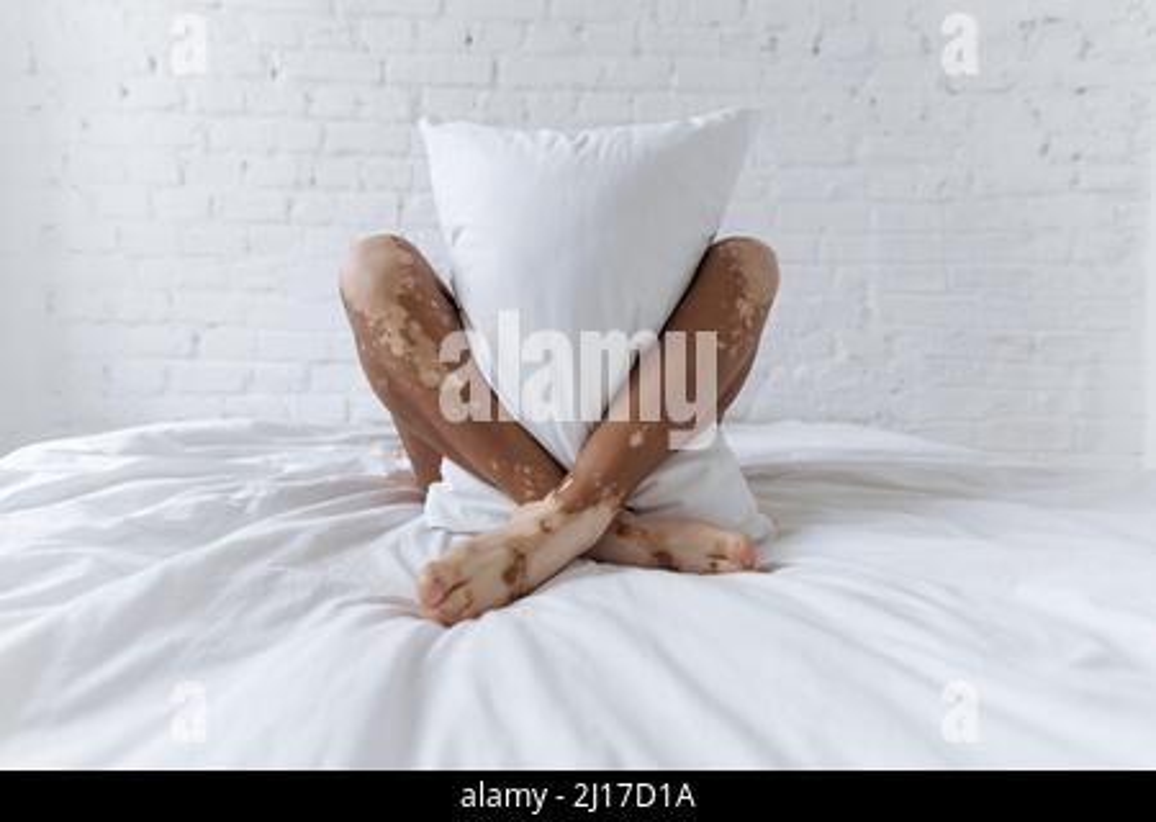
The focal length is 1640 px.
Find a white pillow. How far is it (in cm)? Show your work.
Pixel: (581, 265)
Edges: (581, 132), (638, 507)
Size in pixels = sqrt((638 - 581)**2 + (507 - 132)**2) = 379 px
Real size ~ 54.0 cm
Distance = focal length * real size / size in pixels = 1640 * 54.0 / 379 = 233.7 cm
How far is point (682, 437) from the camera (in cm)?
229.3
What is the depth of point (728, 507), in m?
2.303
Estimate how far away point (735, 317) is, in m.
2.353
